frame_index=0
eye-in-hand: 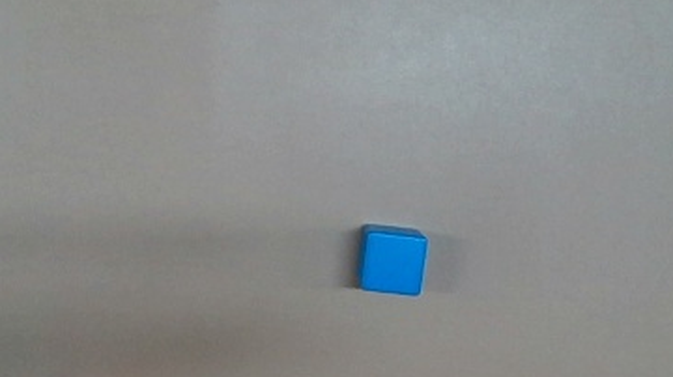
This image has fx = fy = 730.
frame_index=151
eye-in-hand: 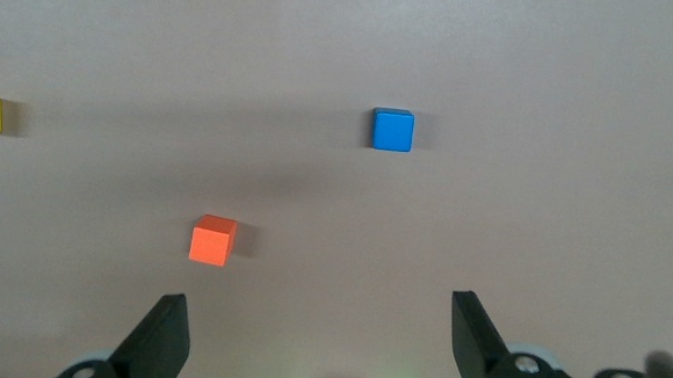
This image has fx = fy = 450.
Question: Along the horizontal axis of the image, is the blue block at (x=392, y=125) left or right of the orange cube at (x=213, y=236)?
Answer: Right.

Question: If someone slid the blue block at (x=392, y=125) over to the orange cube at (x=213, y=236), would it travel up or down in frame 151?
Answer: Down.

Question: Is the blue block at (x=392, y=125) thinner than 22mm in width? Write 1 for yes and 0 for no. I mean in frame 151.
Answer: 0

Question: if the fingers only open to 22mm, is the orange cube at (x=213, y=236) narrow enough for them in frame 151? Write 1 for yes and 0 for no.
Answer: 0

